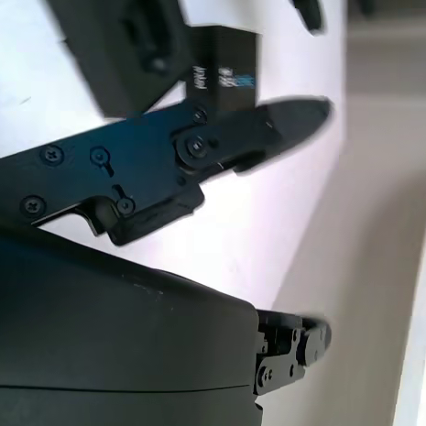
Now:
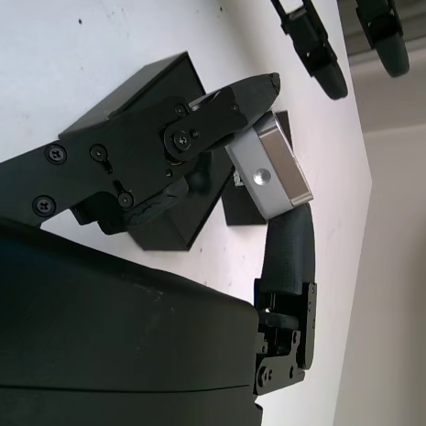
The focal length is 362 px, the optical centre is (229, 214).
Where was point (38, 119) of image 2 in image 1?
out of view
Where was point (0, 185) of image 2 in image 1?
on the gripper
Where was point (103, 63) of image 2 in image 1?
out of view
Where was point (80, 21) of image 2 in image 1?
out of view
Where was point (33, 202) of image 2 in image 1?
on the gripper
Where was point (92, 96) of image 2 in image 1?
out of view
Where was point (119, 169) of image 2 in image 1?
on the gripper
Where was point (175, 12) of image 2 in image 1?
out of view
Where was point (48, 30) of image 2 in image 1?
out of view
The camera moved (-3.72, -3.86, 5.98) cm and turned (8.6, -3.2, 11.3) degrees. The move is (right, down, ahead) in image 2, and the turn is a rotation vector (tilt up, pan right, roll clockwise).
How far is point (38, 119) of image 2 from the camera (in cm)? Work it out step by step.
Same point in image 1: out of view, so can't triangulate
Estimated depth ~ 16.4 cm
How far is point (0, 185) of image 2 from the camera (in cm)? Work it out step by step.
Same point in image 1: it moves with the camera, so can't triangulate
Estimated depth ~ 6.4 cm
